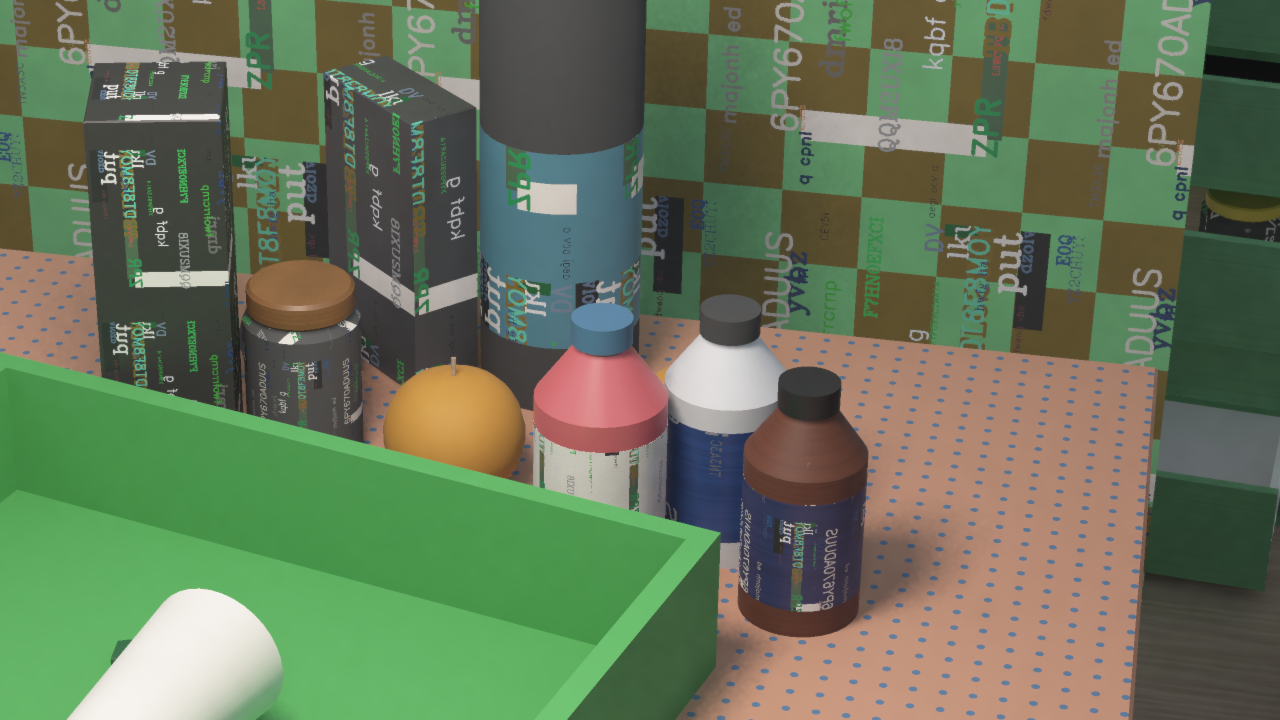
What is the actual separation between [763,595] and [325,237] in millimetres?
636

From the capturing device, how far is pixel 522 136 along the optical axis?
159.3 centimetres

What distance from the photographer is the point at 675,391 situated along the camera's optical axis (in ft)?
4.923

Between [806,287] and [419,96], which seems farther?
[806,287]

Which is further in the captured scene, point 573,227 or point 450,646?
point 573,227

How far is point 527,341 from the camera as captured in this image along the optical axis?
5.410 ft

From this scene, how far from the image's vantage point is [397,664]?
1444mm

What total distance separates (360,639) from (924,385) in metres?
0.397

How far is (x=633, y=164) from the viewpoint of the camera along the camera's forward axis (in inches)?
63.79

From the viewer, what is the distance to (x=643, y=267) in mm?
1984

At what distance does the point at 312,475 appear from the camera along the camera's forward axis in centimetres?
149.0

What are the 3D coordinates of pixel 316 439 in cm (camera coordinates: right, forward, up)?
(-15.8, 148.6, -3.9)

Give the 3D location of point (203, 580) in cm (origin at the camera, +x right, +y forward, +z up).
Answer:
(-21.5, 150.6, -10.9)

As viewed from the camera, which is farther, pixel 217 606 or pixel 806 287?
pixel 806 287

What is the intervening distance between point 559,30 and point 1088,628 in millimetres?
403

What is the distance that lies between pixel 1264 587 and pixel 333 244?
5.463 feet

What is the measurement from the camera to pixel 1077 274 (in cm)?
192.9
